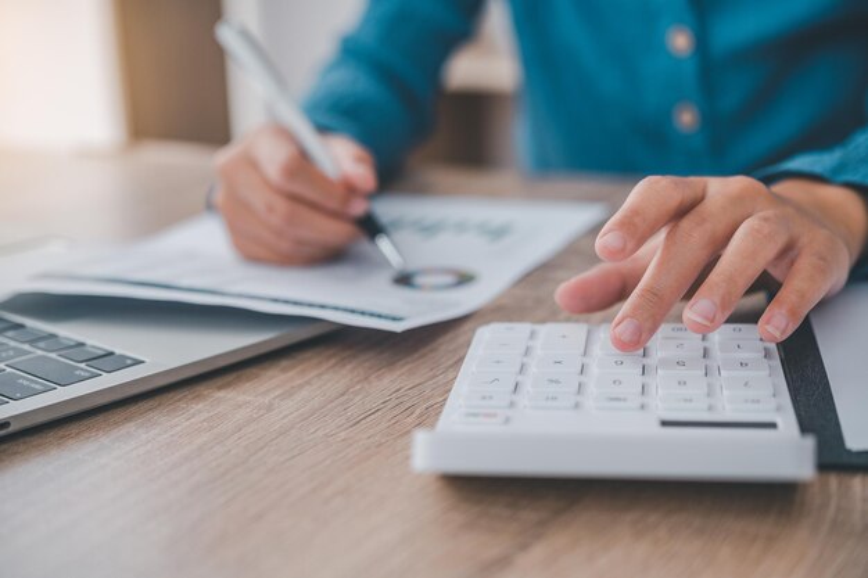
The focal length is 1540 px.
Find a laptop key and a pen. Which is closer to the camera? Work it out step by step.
Laptop key: at (53, 370), depth ≈ 59.3 cm
Pen: at (296, 119), depth ≈ 79.6 cm
Depths: 59.3 < 79.6
Answer: laptop key
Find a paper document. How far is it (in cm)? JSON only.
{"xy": [352, 282], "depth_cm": 71.2}
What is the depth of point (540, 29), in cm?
103.3
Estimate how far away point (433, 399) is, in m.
0.579
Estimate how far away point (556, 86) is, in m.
1.047
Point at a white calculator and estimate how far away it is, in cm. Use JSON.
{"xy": [617, 406], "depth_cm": 51.4}
